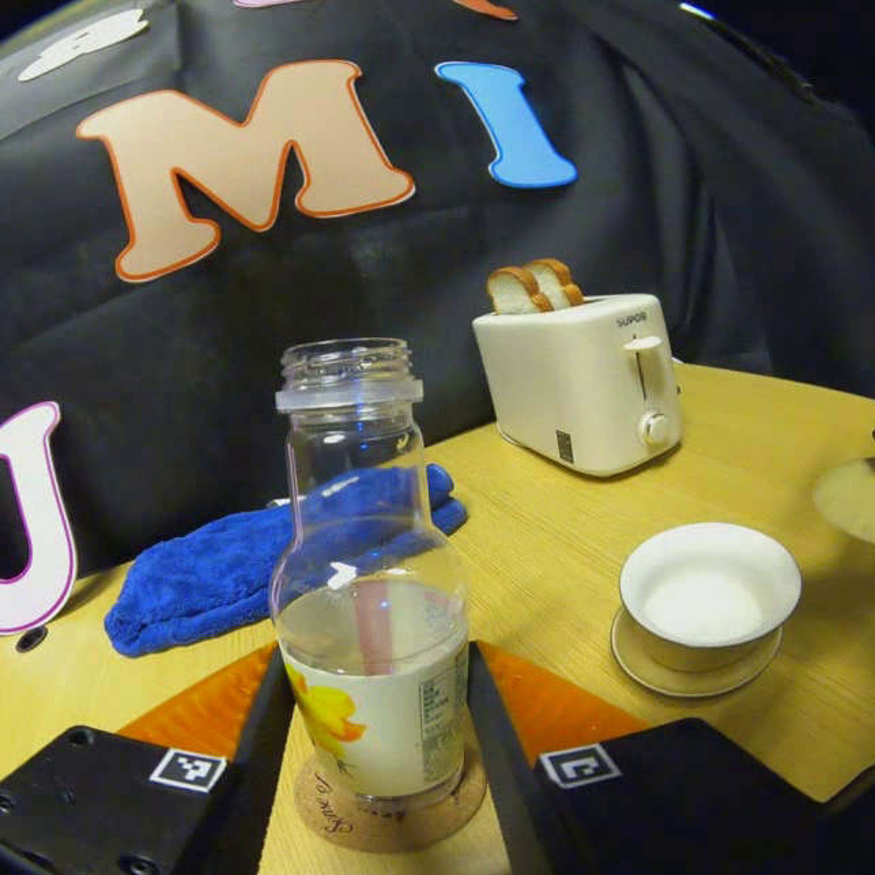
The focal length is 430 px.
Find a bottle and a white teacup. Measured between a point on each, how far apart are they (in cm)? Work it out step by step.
Bottle: at (372, 574), depth ≈ 10.1 cm
White teacup: at (711, 574), depth ≈ 14.7 cm
Difference in the image plane ≈ 15.2 cm
Depth difference = 14.7 − 10.1 = 4.6 cm
Distance = √(difference in the image plane² + depth difference²) = √(15.2² + 4.6²) = 15.9 cm
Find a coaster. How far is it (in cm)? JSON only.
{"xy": [674, 683], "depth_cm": 13.1}
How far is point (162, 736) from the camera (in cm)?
7.4
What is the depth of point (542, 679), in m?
0.104
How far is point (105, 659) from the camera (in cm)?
27.8
